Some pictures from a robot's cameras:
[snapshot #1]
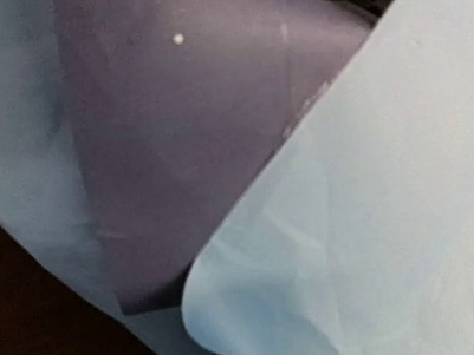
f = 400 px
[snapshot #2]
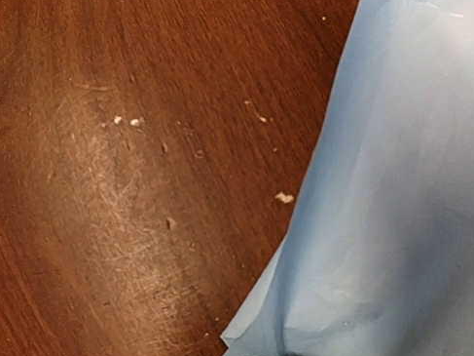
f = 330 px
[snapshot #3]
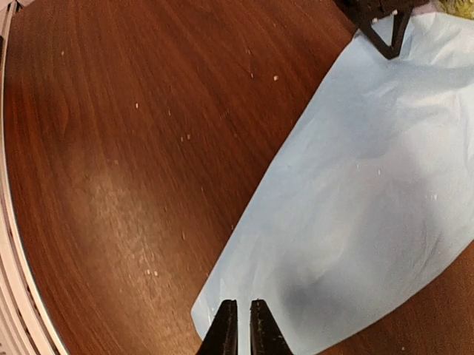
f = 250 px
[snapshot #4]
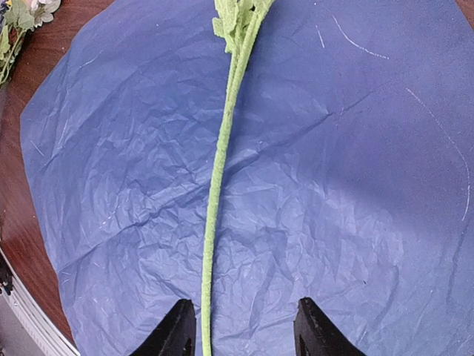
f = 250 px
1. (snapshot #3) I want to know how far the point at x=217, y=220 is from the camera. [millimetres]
approximately 185 mm
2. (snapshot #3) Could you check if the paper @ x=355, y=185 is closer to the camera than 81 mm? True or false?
false
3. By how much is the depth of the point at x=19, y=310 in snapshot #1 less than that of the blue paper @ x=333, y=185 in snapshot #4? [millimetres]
61 mm
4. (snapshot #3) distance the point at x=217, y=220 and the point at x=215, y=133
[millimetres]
approximately 69 mm
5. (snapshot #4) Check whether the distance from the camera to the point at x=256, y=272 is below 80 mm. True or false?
false
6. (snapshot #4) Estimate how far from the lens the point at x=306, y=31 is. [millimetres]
approximately 173 mm
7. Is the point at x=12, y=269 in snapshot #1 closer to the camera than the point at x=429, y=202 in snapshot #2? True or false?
false
